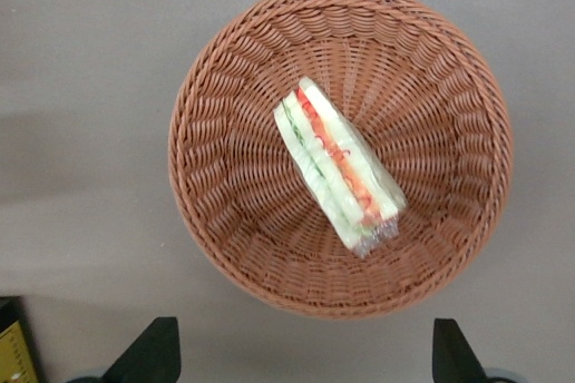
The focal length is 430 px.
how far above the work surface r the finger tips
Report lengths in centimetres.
I'd estimate 26.9 cm.
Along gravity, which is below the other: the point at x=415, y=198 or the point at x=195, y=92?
It's the point at x=415, y=198.
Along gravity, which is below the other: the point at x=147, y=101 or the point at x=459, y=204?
The point at x=147, y=101 is lower.
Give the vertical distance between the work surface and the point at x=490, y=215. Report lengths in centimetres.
Its height is 6.0 cm.
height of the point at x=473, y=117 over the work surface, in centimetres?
It's 4.0 cm up.
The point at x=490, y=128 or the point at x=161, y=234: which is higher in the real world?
It's the point at x=490, y=128.
